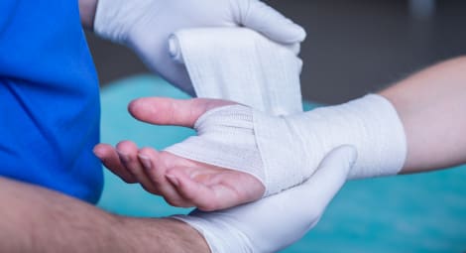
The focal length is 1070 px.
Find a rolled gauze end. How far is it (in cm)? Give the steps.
Pixel: (241, 67)
Edges: (169, 41), (299, 89)
Size in pixels = √((299 - 169)² + (89 - 41)²) = 139 px
Actual size ≈ 10.0 cm
Distance = focal length · actual size / size in pixels = 1070 · 10.0 / 139 = 77.0 cm
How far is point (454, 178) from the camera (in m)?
0.91
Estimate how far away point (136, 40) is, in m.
0.79
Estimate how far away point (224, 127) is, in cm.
68.4
